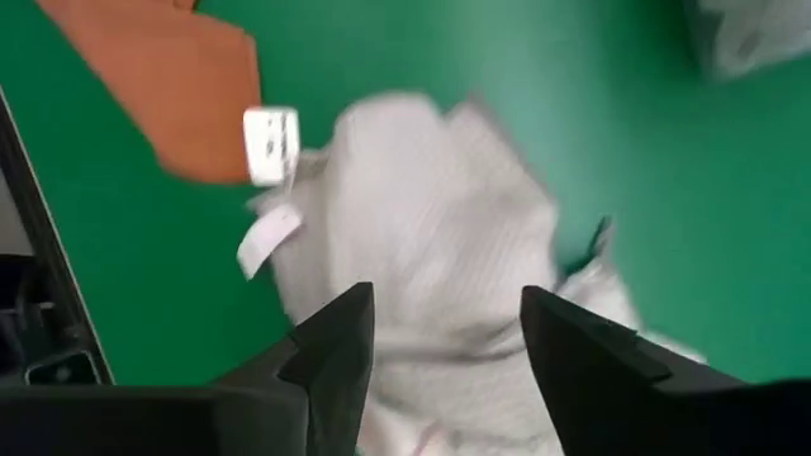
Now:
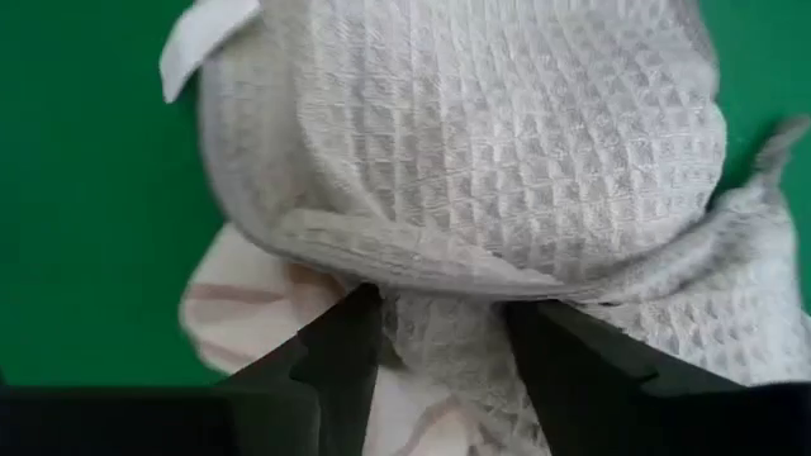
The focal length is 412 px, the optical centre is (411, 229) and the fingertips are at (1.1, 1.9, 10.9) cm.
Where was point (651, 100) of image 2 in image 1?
[511, 240]
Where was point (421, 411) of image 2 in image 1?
[420, 431]
